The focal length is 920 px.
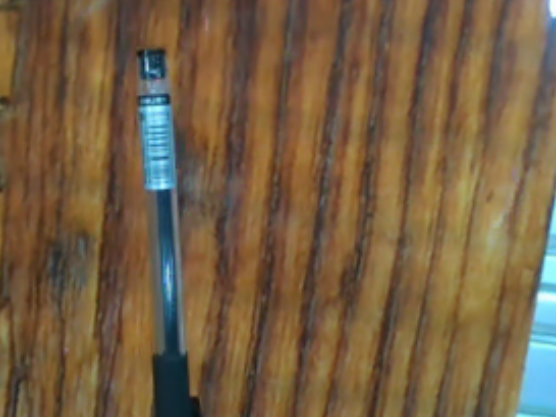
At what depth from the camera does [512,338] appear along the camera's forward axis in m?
0.410

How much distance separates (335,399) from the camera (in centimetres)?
41.5

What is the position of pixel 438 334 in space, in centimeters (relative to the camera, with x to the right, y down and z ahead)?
(7.0, 5.5, 40.7)

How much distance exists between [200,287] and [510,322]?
0.134 meters

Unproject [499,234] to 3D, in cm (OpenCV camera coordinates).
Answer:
(9.2, 1.1, 39.6)

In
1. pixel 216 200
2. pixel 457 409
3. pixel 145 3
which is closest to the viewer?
pixel 145 3

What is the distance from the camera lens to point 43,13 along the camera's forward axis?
36.4 cm

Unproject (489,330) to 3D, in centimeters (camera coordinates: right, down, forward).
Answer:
(9.1, 5.3, 40.8)

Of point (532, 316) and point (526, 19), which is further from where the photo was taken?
point (532, 316)

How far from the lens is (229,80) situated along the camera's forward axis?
374 mm

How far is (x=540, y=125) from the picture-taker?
38.5 cm

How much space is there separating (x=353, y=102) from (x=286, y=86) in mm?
28

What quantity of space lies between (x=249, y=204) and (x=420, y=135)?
0.075m

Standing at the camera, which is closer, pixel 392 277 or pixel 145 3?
pixel 145 3

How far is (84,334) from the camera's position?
0.403 m

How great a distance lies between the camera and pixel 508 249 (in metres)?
0.399

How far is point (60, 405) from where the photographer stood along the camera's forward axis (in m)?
0.412

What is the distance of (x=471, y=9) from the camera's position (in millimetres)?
371

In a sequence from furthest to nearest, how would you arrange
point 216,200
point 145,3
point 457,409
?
point 457,409 > point 216,200 > point 145,3

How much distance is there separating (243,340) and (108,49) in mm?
139

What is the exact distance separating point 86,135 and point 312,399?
15.5 cm

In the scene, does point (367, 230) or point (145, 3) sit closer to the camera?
point (145, 3)

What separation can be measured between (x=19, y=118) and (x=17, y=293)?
0.257ft
